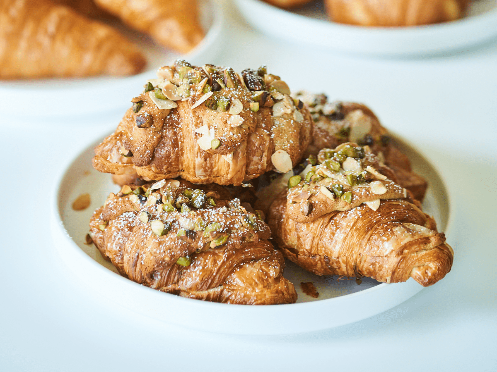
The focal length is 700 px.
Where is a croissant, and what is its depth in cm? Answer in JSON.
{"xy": [208, 127], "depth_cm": 42.6}
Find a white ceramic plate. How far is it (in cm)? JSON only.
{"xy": [213, 312], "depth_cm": 39.9}
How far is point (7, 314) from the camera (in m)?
0.450
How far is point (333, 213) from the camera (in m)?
0.438
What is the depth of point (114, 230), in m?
0.439
